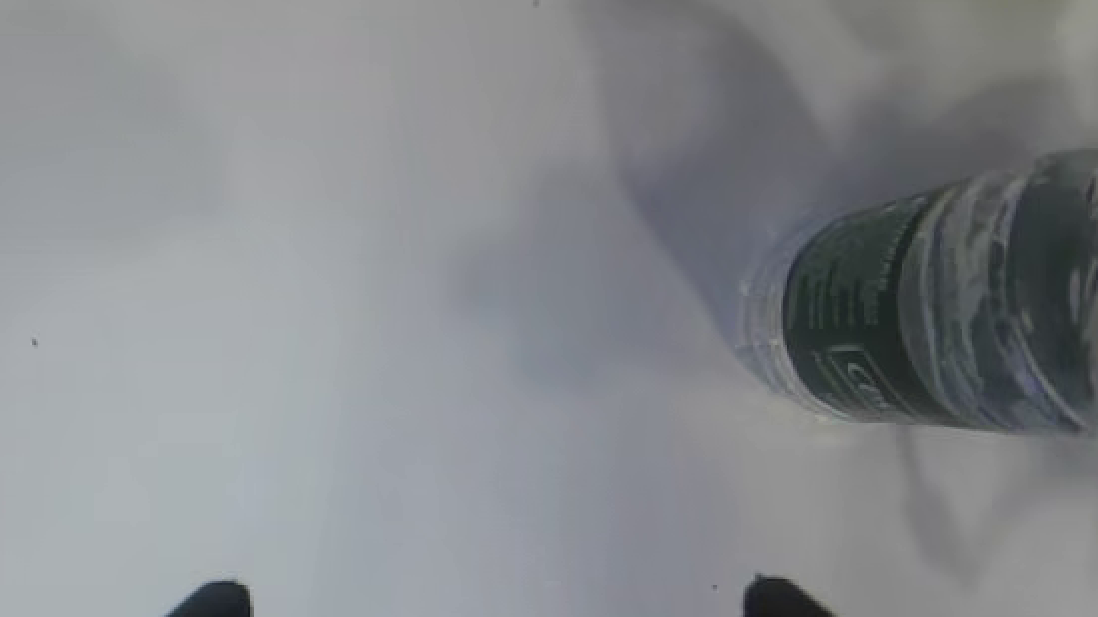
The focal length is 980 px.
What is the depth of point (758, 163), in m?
0.287
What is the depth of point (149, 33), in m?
0.259
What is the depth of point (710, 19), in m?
0.284
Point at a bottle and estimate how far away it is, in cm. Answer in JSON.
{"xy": [956, 305], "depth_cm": 19.3}
